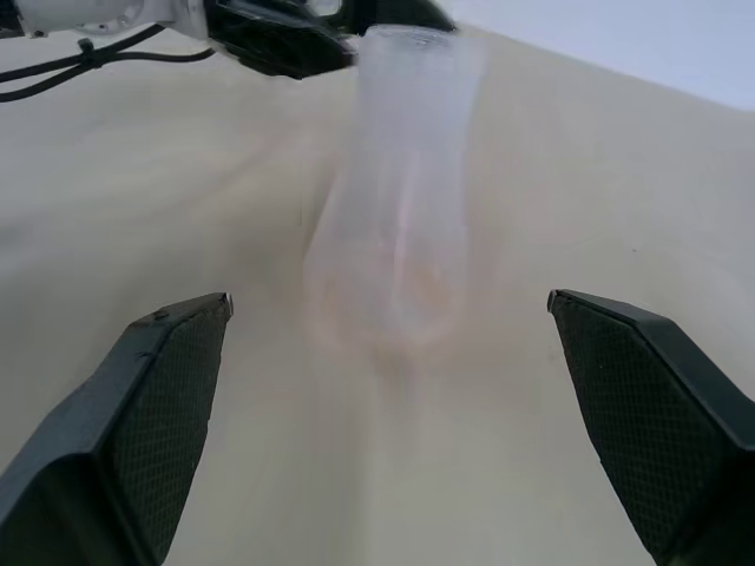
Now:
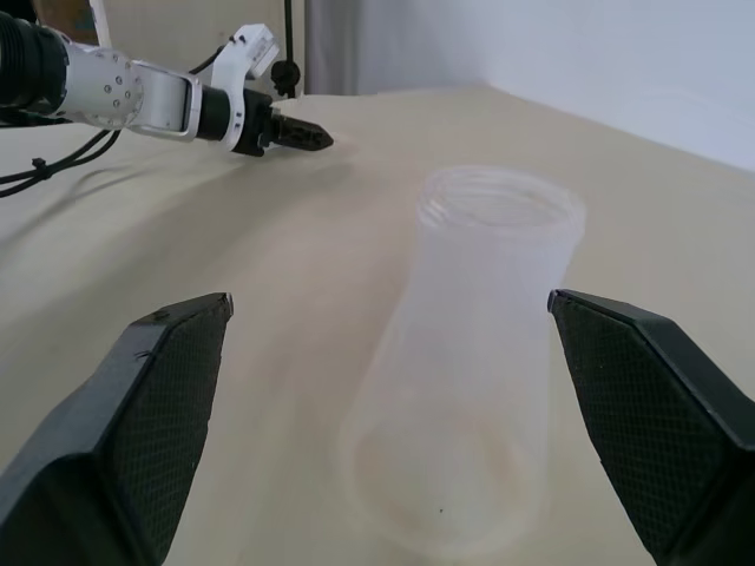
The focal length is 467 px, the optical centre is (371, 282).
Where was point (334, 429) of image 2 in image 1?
[294, 291]
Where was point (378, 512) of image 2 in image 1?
[338, 344]
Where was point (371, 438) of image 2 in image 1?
[326, 295]
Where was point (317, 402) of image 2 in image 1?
[277, 273]
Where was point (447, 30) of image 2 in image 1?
out of view
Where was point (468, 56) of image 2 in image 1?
out of view
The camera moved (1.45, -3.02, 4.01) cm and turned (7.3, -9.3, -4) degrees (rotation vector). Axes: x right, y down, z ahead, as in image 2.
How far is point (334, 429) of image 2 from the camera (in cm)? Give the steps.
Match in image 1: (294, 291)
Lens distortion: small
Corrected for the turn = (294, 291) rotated by (-7.3, 9.3, 4) degrees = (368, 348)
Parallax in y = 348 - 429 = -81 px
Pixels from centre = 348 - 282 = 66 px
Depth = (focal length · move down - pixels from centre · move ahead) / parallax = (467 · (-3.02) - 66 · 4.01) / (-81) = (-1410.34 - 264.66) / (-81) = -1675 / (-81) = 20.7 cm
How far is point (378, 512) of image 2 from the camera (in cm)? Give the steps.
Match in image 1: (338, 344)
Lens distortion: small
Corrected for the turn = (338, 344) rotated by (-7.3, 9.3, 4) degrees = (408, 406)
Parallax in y = 406 - 512 = -106 px
Pixels from centre = 406 - 282 = 124 px
Depth = (focal length · move down - pixels from centre · move ahead) / parallax = (467 · (-3.02) - 124 · 4.01) / (-106) = (-1410.34 - 497.24) / (-106) = -1907.58 / (-106) = 18.0 cm
